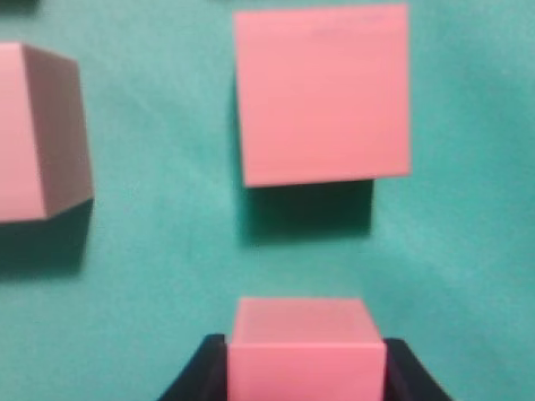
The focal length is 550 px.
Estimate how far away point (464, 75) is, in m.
0.128
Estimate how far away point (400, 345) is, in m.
0.112
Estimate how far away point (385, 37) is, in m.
0.096
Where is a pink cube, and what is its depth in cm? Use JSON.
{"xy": [304, 399], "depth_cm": 10.6}
